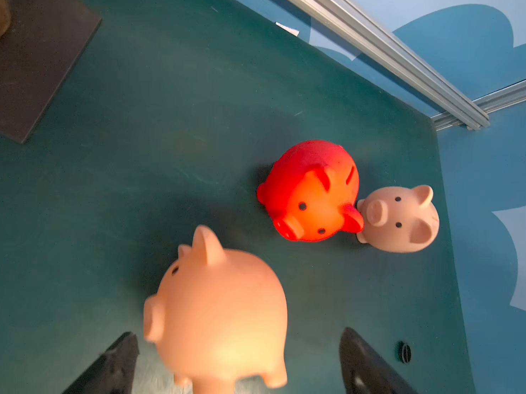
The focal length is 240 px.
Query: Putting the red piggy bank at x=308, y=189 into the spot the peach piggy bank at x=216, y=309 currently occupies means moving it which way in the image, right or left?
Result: left
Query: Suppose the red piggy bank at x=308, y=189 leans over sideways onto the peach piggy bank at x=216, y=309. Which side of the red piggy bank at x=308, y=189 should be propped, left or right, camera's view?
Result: left
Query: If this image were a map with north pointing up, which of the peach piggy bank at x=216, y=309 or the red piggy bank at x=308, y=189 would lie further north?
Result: the red piggy bank
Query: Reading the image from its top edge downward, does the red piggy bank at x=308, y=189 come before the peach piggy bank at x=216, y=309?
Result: yes
